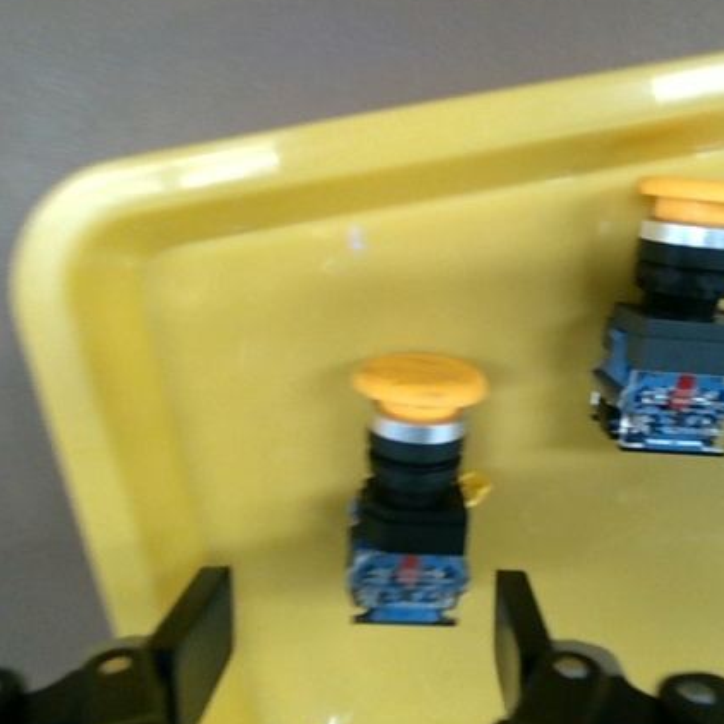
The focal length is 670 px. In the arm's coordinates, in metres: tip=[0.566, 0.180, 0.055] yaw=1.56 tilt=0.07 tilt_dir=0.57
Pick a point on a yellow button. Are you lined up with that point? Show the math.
Yellow button: at (417, 388)
Where the gripper would land: (370, 550)
Gap right in the picture ≈ 0.013 m
Gap up in the picture ≈ 0.048 m
Picture right, in the arm's axes = (cos(yaw), sin(yaw)) = (cos(1.56), sin(1.56)) = (0.011, 1.000)
Picture up, in the arm's axes = (-sin(yaw), cos(yaw)) = (-1.000, 0.011)
Move = gap right * picture right + gap up * picture up = 0.013 * (0.011, 1.000) + 0.048 * (-1.000, 0.011) = (-0.048, 0.014) m
Goal = tip + move = (0.566, 0.180) + (-0.048, 0.014) = (0.518, 0.194) m
Distance to move = sqrt((-0.048)^2 + 0.014^2) = 0.050 m
Lined up (within 0.02 m)? 0.050 >= 0.02, so no
